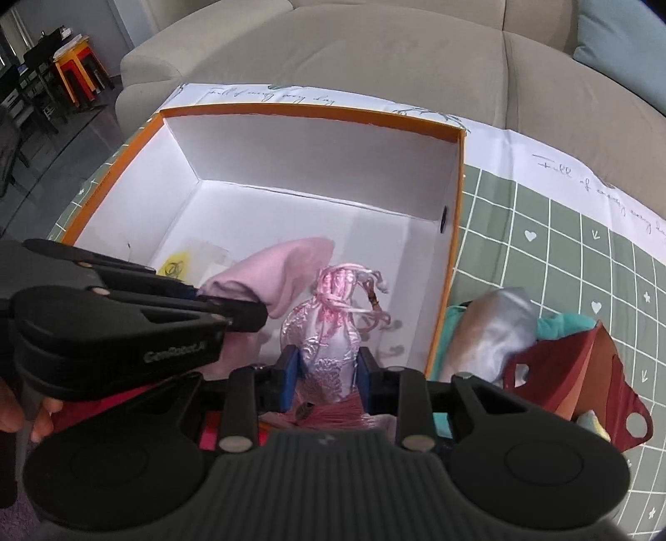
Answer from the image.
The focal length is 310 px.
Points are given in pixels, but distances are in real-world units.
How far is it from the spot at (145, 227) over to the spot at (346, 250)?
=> 20.9 cm
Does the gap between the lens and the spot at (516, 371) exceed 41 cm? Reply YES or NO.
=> NO
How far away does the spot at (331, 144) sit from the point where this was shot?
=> 23.7 cm
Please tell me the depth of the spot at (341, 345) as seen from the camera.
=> 13.9 cm
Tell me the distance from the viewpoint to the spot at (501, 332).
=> 17.9 cm
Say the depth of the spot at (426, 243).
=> 26.9 cm
